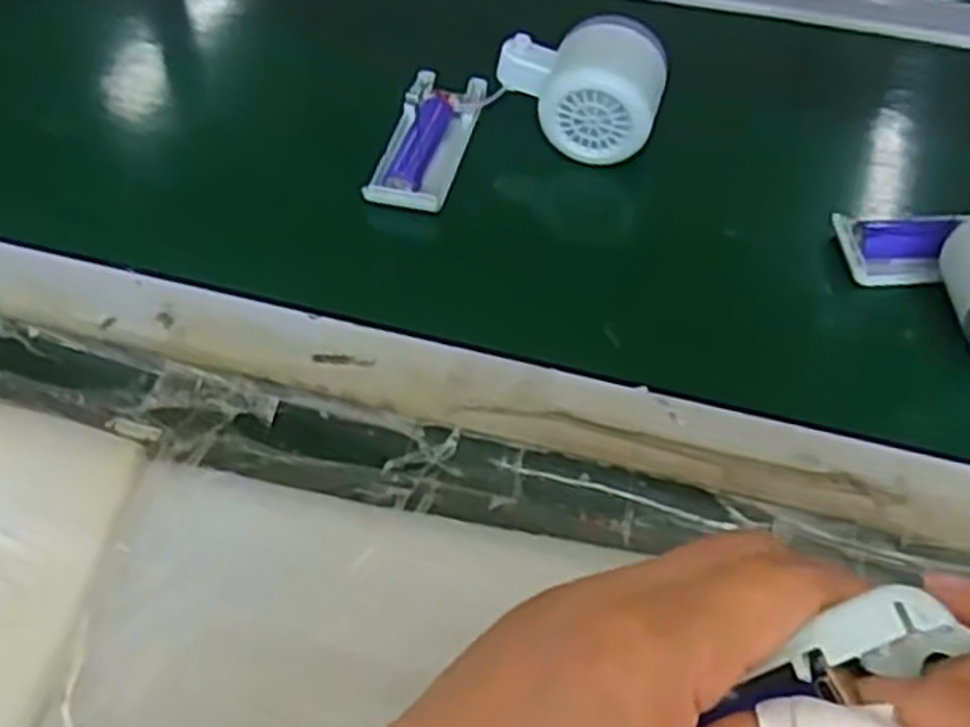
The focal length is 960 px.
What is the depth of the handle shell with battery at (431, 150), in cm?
50.8
